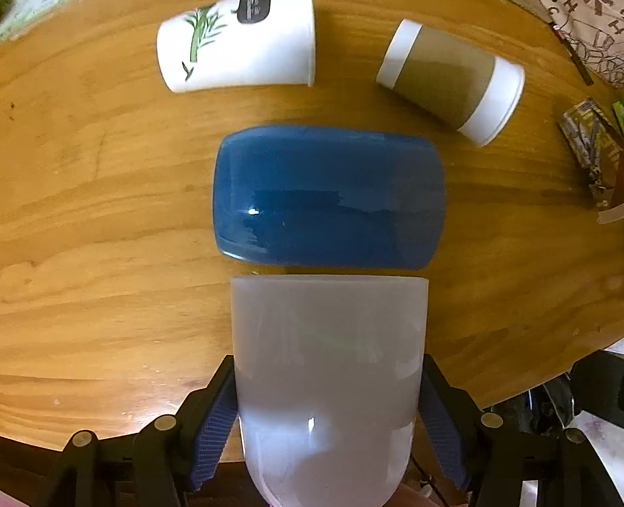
Input: depth of pixel [330, 385]
Use a full sentence.
Output: Relative to the camera, pixel [330, 385] sits at a depth of 0.076 metres.
Input: Straight-line distance, pixel [398, 323] to pixel [349, 387]? Use a full sentence.
Output: The Euclidean distance from pixel [398, 323] to pixel [349, 387] measures 0.023 metres.
Input: More than 0.2 metres between the camera and pixel [286, 432]? Answer yes or no.
Output: No
Input: So how far away from us is pixel [458, 187] in this picture? Use a full sentence.
Output: From the viewpoint of this photo, pixel [458, 187] is 0.195 metres away.
Input: Which is more close to camera, pixel [254, 197] or pixel [398, 323]? Use a full sentence.
Output: Looking at pixel [254, 197] and pixel [398, 323], what sits nearer the lens is pixel [398, 323].
Input: depth from camera for pixel [349, 387]
Use a full sentence.
Output: The depth of pixel [349, 387] is 0.077 metres.
